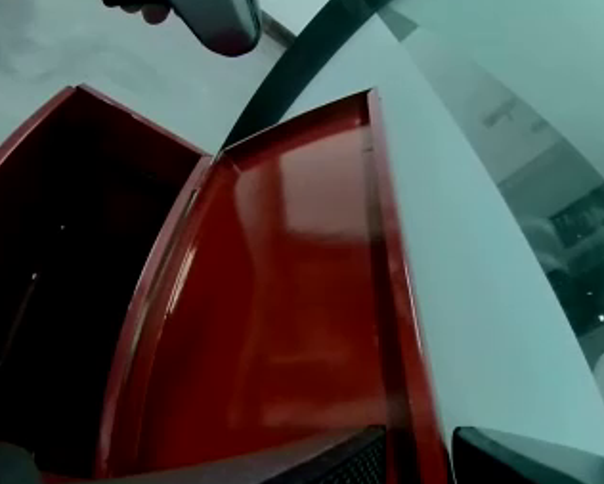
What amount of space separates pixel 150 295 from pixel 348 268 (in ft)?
0.50

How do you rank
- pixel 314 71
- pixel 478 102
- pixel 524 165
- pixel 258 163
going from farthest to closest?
pixel 314 71, pixel 258 163, pixel 478 102, pixel 524 165

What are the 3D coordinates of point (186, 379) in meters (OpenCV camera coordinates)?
(-0.077, 0.082, 0.176)

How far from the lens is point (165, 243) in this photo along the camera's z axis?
23.8 cm

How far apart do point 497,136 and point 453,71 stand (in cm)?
14.3

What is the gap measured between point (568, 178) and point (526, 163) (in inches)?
1.28

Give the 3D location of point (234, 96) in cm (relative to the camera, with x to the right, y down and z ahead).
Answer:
(-44.4, -86.7, 178.0)

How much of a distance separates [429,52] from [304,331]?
0.39 m

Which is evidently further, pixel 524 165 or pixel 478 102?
pixel 478 102

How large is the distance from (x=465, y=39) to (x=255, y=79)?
2.06 m

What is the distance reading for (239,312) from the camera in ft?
0.59

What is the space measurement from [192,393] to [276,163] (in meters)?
0.19

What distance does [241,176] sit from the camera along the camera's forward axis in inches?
11.21

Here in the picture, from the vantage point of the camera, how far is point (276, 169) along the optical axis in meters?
0.26

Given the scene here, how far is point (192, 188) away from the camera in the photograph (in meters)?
0.27

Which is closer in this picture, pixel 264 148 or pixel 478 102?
pixel 478 102

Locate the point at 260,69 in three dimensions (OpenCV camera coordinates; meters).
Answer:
(-0.376, -1.292, 2.182)

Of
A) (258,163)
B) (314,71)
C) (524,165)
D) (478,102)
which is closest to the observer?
(524,165)

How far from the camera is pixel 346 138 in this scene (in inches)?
9.35

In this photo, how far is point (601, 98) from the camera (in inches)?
4.15

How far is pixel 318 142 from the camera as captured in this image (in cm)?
25.8

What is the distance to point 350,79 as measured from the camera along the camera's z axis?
0.53m

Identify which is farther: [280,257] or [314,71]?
[314,71]
